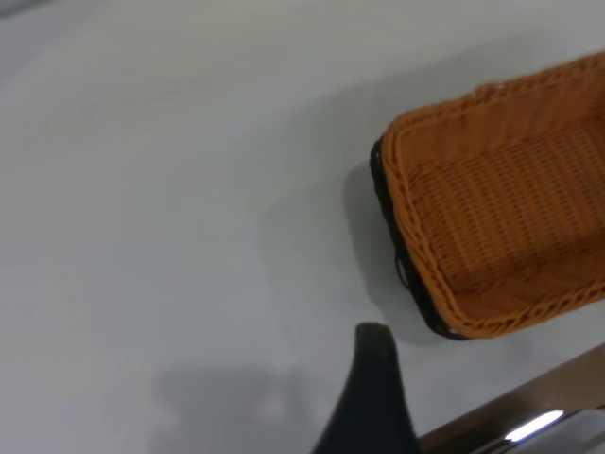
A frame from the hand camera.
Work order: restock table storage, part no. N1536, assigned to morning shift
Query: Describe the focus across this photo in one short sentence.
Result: The middle of the scene is fairly clear, while the dark shape at the bottom edge is blurry.
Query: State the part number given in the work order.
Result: N1536
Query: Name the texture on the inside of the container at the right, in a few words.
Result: woven, wicker-like
Query: How far away does the surface at (384, 106) sit from the point where this was shot? (in centimeters) Roughly is fine.
Result: 65 cm.
Query: please estimate depth for the spot @ (500, 208)
(in centimeters) Roughly is fine.
Result: 59 cm.
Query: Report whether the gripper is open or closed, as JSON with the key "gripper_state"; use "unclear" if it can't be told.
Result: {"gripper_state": "unclear"}
